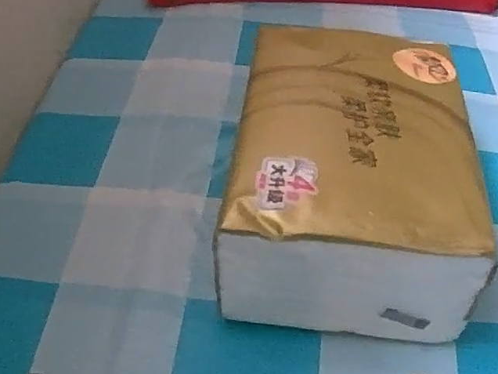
Query: Camera-relative depth: does the blue checked cloth near (110, 156) move closer or farther to get to the gold tissue pack?
Result: closer
Query: Which direction, right or left, gets the gold tissue pack over to the blue checked cloth near (110, 156)?
Result: left
Query: Is the width of the gold tissue pack under 0.13 meters? Return a boolean.
Result: True
